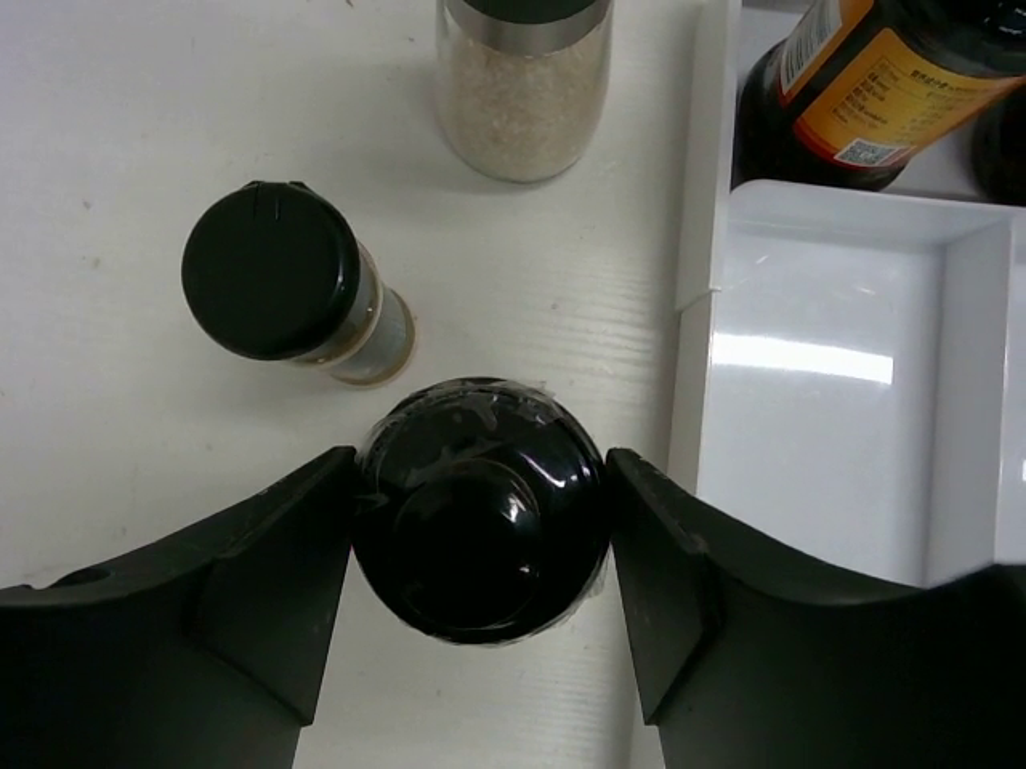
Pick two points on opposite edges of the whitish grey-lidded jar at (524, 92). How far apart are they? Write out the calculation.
Actual size ≈ 5.9 cm
Edge pixels: (435, 92), (605, 92)
Apparent size = 605 - 435 = 170 px
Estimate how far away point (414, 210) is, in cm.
24.7
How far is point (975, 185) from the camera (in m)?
0.243
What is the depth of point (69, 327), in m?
0.245
